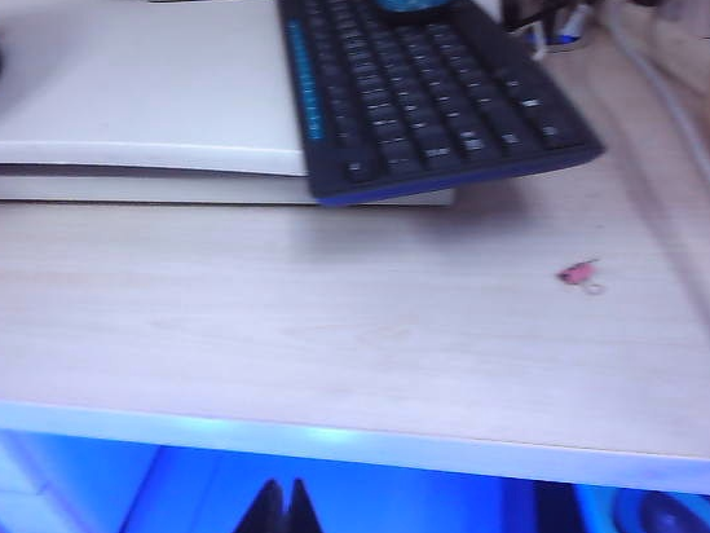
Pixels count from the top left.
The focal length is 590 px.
(1) how far between the desk seen at x=312, y=316 and the small pink clip seen at x=582, y=274
Solution: 0.147 meters
(2) Determine whether the small pink clip seen at x=582, y=274 is positioned at a distance of less than 0.23 meters from the camera.
Solution: No
(3) Estimate the distance from the camera to the desk seen at x=312, y=316.
Solution: 0.315 meters
(4) Okay, the keyboard seen at x=414, y=82 versus the spot at x=623, y=432: which one's closer to the camera?
Solution: The spot at x=623, y=432
(5) What distance is the spot at x=159, y=374 from the camera at?
Solution: 0.295 meters
(6) What distance is the spot at x=32, y=419 from the camera at?
Solution: 0.294 meters
